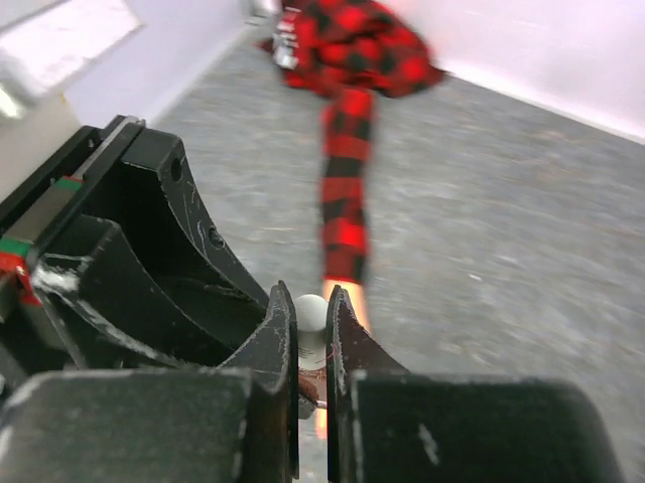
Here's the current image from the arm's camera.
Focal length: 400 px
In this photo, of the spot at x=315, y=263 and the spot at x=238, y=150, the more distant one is the spot at x=238, y=150.
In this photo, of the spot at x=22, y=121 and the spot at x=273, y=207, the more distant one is the spot at x=273, y=207.
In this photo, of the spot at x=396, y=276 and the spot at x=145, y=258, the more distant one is the spot at x=396, y=276.
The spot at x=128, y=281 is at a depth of 4.2 in.
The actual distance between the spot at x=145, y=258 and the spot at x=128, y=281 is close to 1.7 in.
